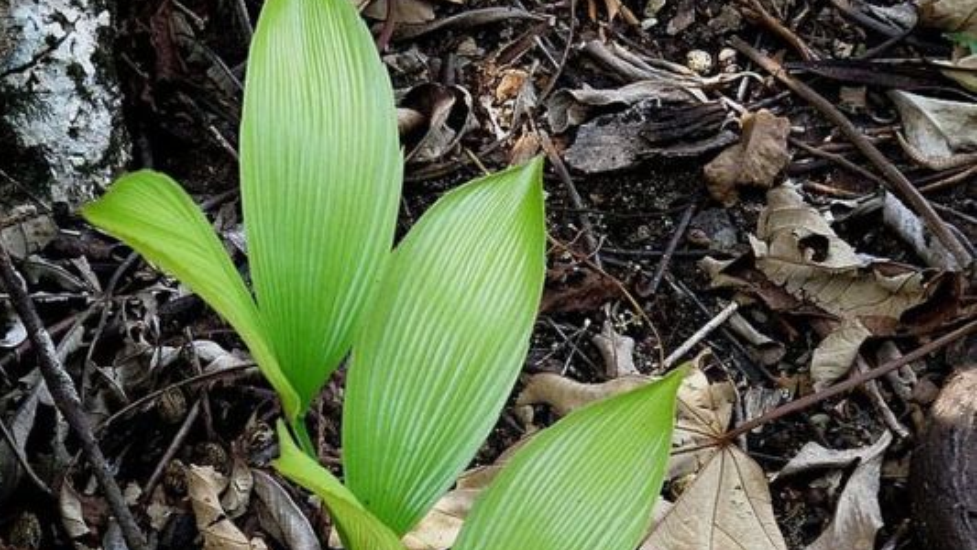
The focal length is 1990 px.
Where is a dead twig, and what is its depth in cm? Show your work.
Position in the image: (864, 151)
Opposite edges: (734, 37), (972, 257)
Apparent size = √((972 − 734)² + (257 − 37)²) = 324 px
True size ≈ 12.7 cm
Distance = focal length × true size ÷ apparent size = 1990 × 12.7 ÷ 324 = 78.0 cm
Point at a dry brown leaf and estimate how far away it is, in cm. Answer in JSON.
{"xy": [721, 541], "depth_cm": 69.8}
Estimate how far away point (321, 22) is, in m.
0.539
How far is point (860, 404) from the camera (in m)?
0.739
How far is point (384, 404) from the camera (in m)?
0.530
